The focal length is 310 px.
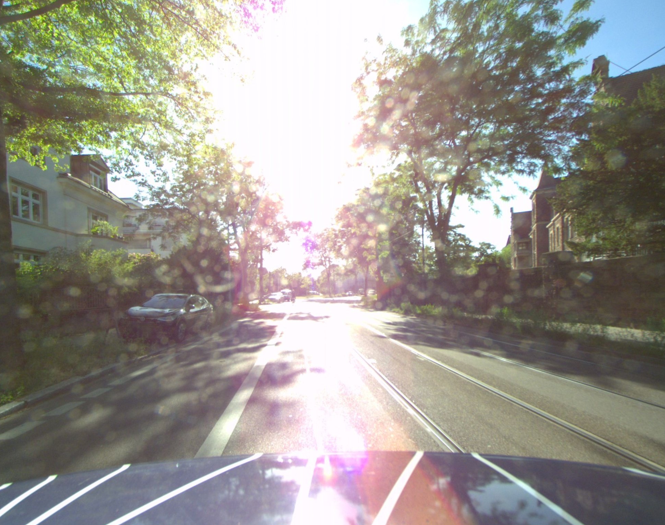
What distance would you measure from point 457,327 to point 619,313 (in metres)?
5.10

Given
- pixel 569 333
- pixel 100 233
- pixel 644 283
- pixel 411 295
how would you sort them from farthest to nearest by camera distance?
pixel 411 295 > pixel 100 233 > pixel 644 283 > pixel 569 333

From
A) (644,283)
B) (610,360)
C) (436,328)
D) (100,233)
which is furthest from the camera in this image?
(100,233)

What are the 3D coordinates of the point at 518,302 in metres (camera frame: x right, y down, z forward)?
(8.78, 1.99, 15.37)

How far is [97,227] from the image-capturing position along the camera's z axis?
18.5 meters

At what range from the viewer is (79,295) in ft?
39.5

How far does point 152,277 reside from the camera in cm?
2110

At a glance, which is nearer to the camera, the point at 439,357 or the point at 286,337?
the point at 439,357

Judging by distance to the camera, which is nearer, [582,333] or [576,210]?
[582,333]

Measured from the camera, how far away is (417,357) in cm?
767

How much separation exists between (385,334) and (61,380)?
9.47 metres

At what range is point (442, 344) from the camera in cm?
988

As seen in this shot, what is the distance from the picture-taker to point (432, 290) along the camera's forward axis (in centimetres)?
2511

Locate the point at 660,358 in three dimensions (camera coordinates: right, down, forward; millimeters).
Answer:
(6516, 1936, 6484)

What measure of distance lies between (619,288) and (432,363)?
8.06 metres

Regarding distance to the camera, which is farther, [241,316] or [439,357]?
[241,316]

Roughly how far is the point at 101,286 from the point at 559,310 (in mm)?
19425

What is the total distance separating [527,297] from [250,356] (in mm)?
13074

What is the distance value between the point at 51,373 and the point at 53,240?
1509 cm

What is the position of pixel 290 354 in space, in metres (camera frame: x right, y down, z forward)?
(-1.14, 2.45, 8.04)

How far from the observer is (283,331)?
13141 millimetres

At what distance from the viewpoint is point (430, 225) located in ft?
50.2

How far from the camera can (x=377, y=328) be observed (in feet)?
43.7
